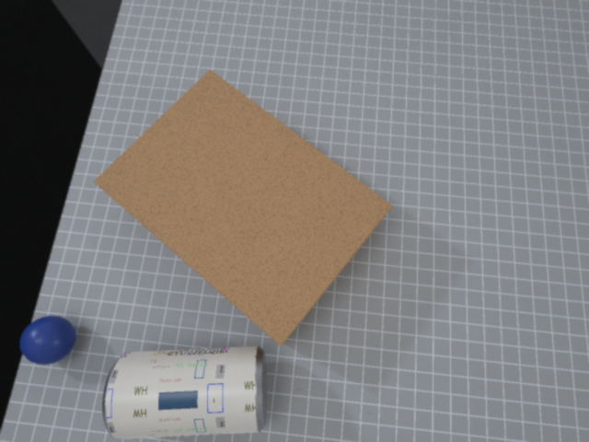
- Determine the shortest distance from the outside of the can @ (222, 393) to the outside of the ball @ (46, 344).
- about 5.2 centimeters
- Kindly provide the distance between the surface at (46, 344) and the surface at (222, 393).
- about 16.1 centimeters
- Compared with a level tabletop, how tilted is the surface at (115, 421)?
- about 28 deg
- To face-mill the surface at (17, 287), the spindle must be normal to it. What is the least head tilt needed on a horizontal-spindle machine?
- about 0 deg
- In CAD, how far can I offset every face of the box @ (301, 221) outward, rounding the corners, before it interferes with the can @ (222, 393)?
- about 1.3 centimeters
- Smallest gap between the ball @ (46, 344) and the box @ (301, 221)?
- about 10.9 centimeters
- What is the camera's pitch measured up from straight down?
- about 16 deg
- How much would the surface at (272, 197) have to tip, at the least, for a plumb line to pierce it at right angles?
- about 0 deg
